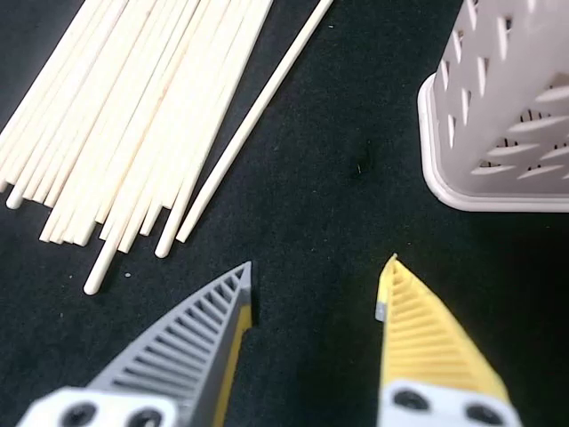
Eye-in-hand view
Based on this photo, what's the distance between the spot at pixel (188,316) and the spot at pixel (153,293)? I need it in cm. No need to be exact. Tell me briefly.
roughly 7 cm
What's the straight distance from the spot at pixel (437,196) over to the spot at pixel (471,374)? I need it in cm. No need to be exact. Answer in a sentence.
That's roughly 10 cm.
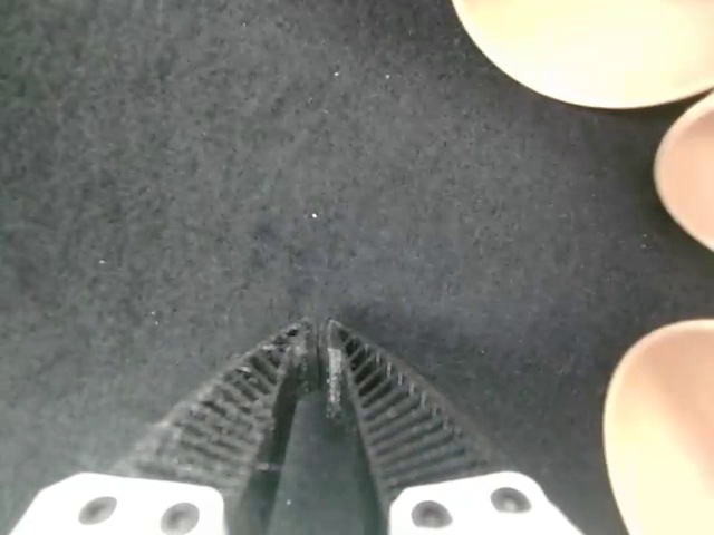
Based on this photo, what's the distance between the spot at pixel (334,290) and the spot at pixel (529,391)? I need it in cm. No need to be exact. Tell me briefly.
roughly 6 cm
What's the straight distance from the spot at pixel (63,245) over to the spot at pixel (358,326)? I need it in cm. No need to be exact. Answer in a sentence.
That's roughly 8 cm.
